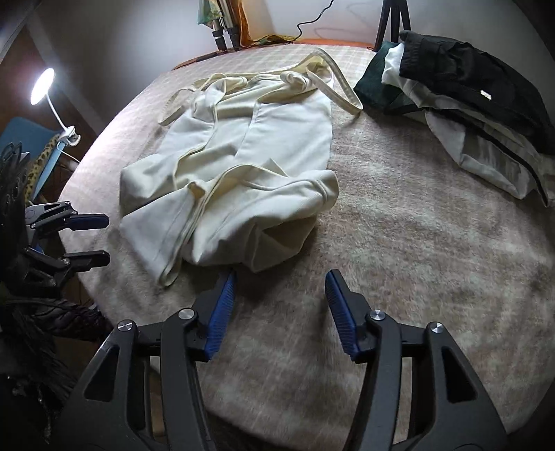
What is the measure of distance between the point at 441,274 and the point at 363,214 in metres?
0.08

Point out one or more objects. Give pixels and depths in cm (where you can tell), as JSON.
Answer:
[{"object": "tripod legs", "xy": [395, 19]}, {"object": "garment", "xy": [256, 152], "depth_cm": 19.2}]

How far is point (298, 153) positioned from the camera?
185mm

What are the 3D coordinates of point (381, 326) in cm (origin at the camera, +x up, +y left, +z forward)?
(-4.1, -3.9, 6.7)

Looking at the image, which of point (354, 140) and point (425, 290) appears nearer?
point (425, 290)

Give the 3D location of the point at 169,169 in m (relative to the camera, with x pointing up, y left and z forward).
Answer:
(0.046, 0.104, 0.180)

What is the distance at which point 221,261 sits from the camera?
13.6cm

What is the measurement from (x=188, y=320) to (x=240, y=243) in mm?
63

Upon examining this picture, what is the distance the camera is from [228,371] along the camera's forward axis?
0.387 ft

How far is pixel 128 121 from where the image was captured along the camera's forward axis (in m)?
0.36

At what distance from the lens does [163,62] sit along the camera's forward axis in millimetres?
574

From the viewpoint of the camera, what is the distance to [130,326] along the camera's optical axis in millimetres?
62

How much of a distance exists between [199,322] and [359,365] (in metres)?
0.10

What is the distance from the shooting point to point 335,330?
120 mm

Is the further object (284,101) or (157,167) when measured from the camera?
(284,101)

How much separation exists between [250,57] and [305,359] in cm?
51.6

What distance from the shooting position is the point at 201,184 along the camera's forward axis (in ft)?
0.50

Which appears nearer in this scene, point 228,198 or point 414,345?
point 414,345
